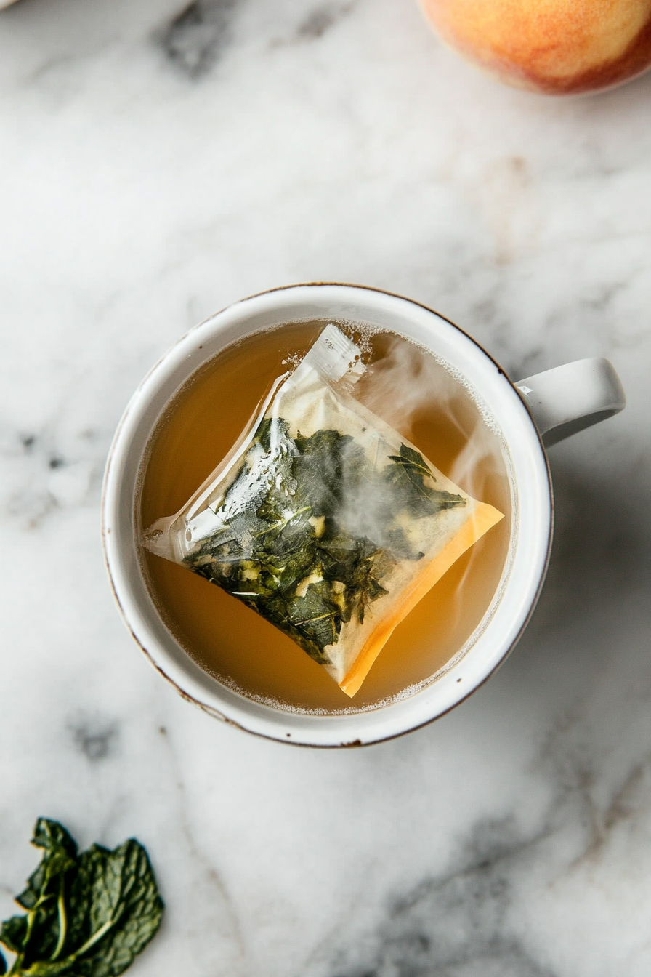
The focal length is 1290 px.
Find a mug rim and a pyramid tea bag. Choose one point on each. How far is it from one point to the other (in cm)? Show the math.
Mug rim: pixel (133, 567), depth ≈ 27.8 cm
Pyramid tea bag: pixel (324, 517), depth ≈ 28.9 cm
Difference in the image plane ≈ 4.3 cm
Depth difference = 28.9 - 27.8 = 1.1 cm
Distance = sqrt(difference in the image plane^2 + depth difference^2) = sqrt(4.3^2 + 1.1^2) = 4.4 cm
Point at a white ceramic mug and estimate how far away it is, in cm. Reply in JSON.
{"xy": [528, 486], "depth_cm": 27.2}
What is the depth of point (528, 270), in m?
0.323
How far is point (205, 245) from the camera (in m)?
0.322
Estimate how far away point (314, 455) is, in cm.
29.3
